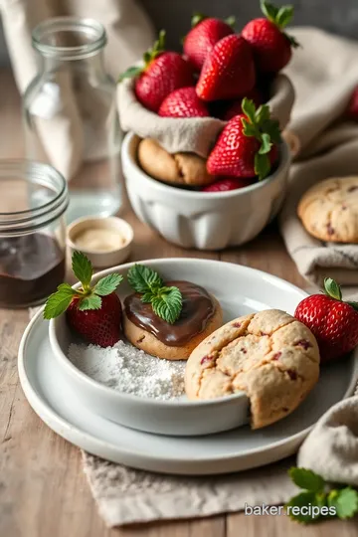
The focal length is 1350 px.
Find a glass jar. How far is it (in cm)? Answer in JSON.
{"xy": [75, 114], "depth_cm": 114.0}
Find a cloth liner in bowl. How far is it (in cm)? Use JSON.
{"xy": [191, 126], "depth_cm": 98.6}
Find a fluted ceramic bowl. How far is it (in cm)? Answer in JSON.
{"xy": [204, 206], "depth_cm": 100.6}
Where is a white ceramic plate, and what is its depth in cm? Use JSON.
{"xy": [182, 412], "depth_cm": 83.3}
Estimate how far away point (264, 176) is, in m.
1.000
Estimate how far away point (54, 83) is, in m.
1.093
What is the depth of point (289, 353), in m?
0.845
